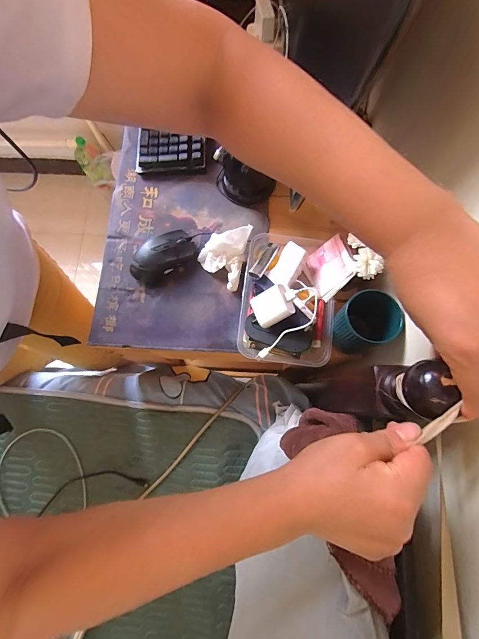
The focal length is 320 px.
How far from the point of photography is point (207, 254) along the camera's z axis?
1.783 ft

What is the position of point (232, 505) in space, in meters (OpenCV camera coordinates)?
(-0.005, 0.139, 0.240)

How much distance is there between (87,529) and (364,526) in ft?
0.671

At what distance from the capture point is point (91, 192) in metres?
1.300

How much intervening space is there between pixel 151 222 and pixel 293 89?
39.9 cm

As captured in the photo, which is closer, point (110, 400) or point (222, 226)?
point (222, 226)

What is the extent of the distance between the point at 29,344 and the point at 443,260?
67.5 cm

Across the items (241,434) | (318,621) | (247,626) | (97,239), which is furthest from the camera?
(97,239)

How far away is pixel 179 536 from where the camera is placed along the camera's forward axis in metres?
0.232

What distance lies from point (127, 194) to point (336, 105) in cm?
46.0

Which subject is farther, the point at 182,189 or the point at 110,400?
the point at 110,400

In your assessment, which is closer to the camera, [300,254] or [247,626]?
[247,626]

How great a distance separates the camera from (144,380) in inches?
28.44

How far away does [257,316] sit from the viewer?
0.472 meters

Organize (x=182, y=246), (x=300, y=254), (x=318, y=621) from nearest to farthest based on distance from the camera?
(x=318, y=621), (x=300, y=254), (x=182, y=246)

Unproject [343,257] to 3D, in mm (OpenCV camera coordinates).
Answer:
(155, -93, 478)

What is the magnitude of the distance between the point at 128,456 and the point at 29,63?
64.9cm

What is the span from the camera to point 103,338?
1.740 ft

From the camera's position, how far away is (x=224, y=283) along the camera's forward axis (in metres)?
0.554

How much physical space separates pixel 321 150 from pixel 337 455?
0.222 m

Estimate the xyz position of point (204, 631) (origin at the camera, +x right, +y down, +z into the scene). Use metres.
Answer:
(-0.064, 0.563, 0.579)

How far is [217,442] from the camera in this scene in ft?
2.150

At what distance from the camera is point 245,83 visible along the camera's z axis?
228mm
